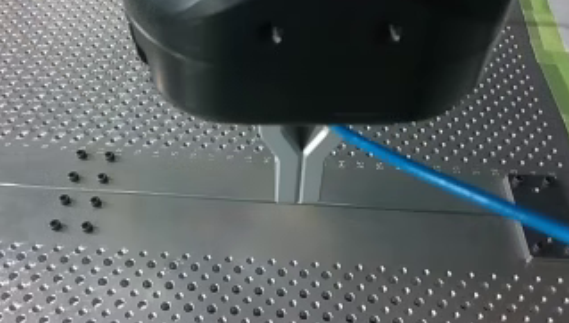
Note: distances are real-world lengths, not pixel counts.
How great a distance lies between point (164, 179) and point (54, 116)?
0.529 feet

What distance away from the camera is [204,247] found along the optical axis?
504 mm

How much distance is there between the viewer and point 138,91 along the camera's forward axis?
0.64m

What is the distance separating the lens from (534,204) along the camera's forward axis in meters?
0.55

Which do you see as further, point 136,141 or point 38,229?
point 136,141

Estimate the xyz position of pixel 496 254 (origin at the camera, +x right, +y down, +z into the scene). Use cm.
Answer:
(19.8, 8.7, 51.8)

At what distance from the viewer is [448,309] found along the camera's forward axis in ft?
1.57

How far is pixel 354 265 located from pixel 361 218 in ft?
0.17

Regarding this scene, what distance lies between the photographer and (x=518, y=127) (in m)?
0.63

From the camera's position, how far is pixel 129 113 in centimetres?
61.3

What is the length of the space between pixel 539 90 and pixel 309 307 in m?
0.41

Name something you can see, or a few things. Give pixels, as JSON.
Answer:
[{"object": "cable", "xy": [478, 198]}]

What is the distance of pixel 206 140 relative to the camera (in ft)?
1.94

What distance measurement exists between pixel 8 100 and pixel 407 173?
457 millimetres

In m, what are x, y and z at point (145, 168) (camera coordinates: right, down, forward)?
(-0.146, 0.007, 0.561)

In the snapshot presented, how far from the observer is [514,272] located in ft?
1.66

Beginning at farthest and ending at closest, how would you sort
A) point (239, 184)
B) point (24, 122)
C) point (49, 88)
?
1. point (49, 88)
2. point (24, 122)
3. point (239, 184)

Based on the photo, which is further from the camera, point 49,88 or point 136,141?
point 49,88
